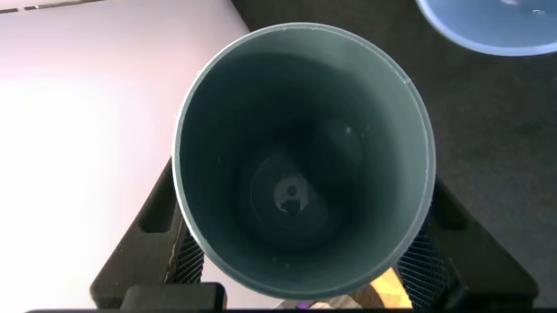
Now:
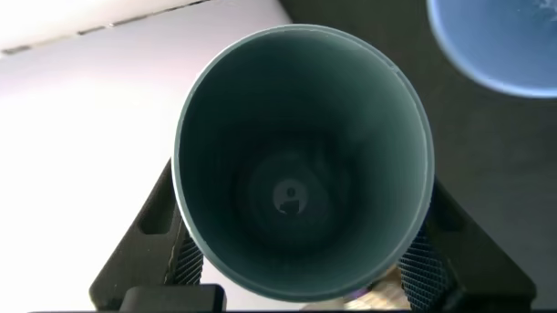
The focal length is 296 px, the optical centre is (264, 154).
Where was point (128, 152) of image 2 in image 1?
[48, 157]
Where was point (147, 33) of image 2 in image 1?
[71, 22]
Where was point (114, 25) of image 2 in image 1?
[28, 10]
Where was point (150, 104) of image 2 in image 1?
[76, 102]
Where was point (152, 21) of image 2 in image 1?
[78, 10]
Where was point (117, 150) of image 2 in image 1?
[32, 154]
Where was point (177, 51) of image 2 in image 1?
[108, 44]
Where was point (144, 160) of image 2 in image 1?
[68, 165]
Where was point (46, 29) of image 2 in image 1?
out of view
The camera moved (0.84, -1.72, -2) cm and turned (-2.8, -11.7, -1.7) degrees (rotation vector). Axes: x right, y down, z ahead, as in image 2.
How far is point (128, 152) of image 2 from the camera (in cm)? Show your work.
In image 1: (48, 157)
Lens distortion: small
Without the rotation = (48, 157) rotated by (2.8, 11.7, 1.7) degrees = (130, 138)
Disparity in y = 138 − 152 = -14 px
Pixels from centre = 138 − 154 = -16 px
Depth = (focal length × move down − pixels from centre × move ahead) / disparity = (296 × (-1.72) − (-16) × (-2)) / (-14) = (-509.12 − 32) / (-14) = -541.12 / (-14) = 38.7 cm
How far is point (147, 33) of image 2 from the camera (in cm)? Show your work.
In image 1: (71, 22)
Lens distortion: small
Without the rotation = (71, 22) rotated by (2.8, 11.7, 1.7) degrees = (149, 14)
Disparity in y = 14 − 33 = -19 px
Pixels from centre = 14 − 154 = -140 px
Depth = (focal length × move down − pixels from centre × move ahead) / disparity = (296 × (-1.72) − (-140) × (-2)) / (-19) = (-509.12 − 280) / (-19) = -789.12 / (-19) = 41.5 cm
